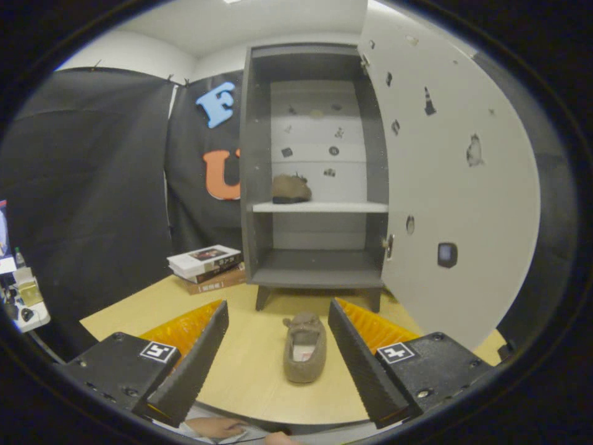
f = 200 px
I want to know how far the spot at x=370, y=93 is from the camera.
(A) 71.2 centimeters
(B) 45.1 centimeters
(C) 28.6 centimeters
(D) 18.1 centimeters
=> B
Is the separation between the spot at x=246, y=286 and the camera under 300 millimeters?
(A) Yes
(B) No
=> B
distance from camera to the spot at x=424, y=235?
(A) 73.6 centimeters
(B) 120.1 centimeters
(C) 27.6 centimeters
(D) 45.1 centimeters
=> C
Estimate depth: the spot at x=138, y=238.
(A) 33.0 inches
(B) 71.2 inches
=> A
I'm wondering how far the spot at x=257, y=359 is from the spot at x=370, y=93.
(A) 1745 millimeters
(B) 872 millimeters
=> B
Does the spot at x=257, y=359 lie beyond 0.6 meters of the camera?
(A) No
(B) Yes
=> A
